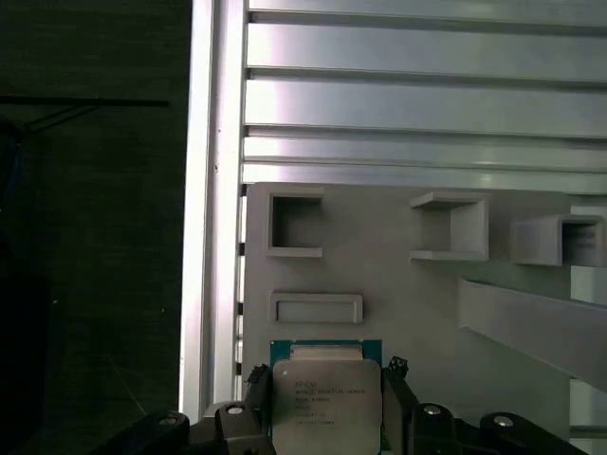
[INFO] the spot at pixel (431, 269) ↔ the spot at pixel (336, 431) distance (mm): 136
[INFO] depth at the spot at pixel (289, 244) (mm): 247
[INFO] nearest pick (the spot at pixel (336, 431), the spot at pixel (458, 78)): spot at pixel (336, 431)
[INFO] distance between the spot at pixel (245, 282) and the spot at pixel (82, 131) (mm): 1090
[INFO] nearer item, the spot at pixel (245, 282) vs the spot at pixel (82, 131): spot at pixel (245, 282)
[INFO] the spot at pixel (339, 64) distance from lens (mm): 257
